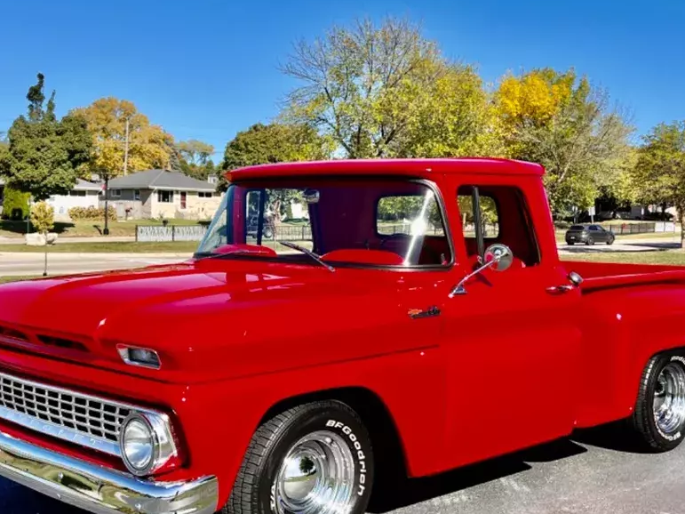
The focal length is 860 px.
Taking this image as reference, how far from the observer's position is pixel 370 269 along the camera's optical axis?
4.37m

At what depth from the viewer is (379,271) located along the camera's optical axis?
4.33 m

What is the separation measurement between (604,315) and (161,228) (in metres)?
46.9

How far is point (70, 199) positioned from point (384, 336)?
7828cm

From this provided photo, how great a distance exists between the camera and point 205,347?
331 cm

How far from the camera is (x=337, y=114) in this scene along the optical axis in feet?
91.7

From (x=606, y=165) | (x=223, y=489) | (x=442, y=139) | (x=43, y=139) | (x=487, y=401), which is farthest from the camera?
(x=43, y=139)

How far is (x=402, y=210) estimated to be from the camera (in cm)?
449

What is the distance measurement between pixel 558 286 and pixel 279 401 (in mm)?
2005

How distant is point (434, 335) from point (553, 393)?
1.02 meters

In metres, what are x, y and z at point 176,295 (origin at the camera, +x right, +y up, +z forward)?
(-0.73, -0.17, 3.76)

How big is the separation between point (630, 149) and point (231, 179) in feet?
154

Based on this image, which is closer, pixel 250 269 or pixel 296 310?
pixel 296 310

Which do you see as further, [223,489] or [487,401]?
[487,401]

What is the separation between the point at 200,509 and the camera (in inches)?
131

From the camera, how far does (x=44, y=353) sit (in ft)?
12.4

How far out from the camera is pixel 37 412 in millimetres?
3850

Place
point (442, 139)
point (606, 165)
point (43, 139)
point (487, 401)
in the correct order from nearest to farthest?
1. point (487, 401)
2. point (442, 139)
3. point (606, 165)
4. point (43, 139)

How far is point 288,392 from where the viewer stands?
3579 millimetres

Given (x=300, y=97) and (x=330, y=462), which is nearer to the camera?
(x=330, y=462)

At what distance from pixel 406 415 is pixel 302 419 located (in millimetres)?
582

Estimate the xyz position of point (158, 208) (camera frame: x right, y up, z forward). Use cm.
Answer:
(-1660, 437, 7757)

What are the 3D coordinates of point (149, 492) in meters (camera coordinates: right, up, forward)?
(-0.74, -0.90, 3.28)
